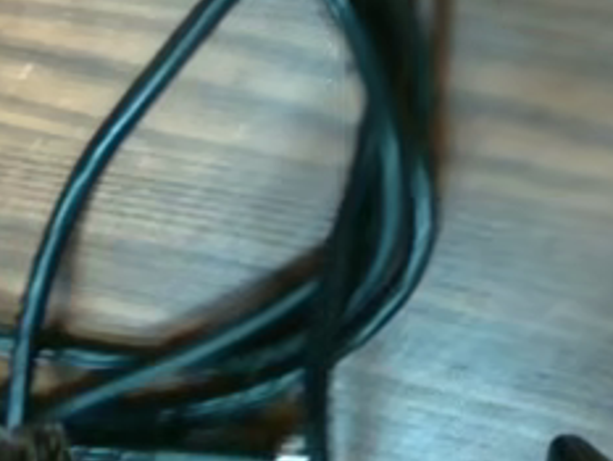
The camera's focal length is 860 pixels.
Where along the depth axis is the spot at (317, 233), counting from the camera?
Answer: Roughly 15 centimeters.
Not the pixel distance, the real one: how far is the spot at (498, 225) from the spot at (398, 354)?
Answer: Roughly 3 centimeters.
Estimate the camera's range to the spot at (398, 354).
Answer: Roughly 16 centimeters.
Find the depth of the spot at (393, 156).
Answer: Roughly 14 centimeters.
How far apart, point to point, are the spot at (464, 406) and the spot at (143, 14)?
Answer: Roughly 9 centimeters.
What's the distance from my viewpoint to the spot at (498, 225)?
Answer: Roughly 14 centimeters.
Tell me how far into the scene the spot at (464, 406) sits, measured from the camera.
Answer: Roughly 16 centimeters.
